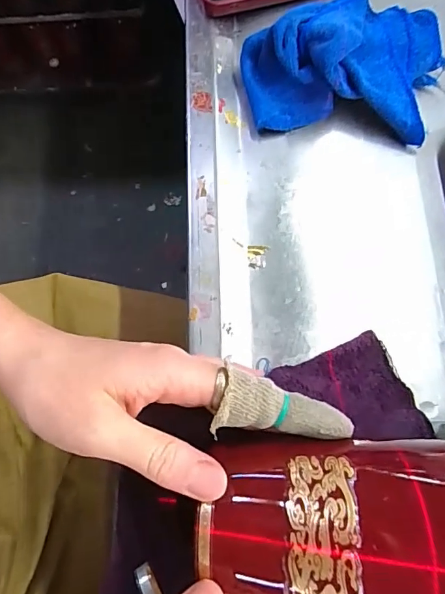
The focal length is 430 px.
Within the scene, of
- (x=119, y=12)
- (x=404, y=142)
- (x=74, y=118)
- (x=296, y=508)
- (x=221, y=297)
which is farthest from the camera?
(x=74, y=118)

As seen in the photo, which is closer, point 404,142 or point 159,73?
point 404,142

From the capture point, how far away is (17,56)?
3.240ft

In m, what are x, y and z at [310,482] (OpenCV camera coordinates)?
(0.037, 0.079, 0.189)

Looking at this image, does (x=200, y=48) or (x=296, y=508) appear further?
(x=200, y=48)

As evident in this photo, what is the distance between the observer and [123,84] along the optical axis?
1101mm

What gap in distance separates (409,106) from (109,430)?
330mm

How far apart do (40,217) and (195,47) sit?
841mm

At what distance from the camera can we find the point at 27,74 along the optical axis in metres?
1.04

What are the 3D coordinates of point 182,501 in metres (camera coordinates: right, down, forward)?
(-0.024, 0.117, 0.249)

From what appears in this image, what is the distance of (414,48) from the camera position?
0.35 meters

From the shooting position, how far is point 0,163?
4.213 ft

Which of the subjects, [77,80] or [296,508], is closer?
[296,508]

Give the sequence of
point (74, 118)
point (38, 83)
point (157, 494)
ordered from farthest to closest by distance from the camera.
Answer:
point (74, 118)
point (38, 83)
point (157, 494)

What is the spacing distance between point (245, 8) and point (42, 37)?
78.4 centimetres

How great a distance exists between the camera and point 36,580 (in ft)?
1.14

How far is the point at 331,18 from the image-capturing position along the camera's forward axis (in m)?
0.32

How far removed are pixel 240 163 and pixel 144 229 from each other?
78.5cm

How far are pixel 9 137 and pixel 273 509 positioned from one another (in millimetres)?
1340

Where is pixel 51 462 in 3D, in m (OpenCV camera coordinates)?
(-0.149, 0.143, 0.364)

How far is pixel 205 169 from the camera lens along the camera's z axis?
0.34 meters

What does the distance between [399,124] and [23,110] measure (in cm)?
112.8

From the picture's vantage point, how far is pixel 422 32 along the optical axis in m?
0.36
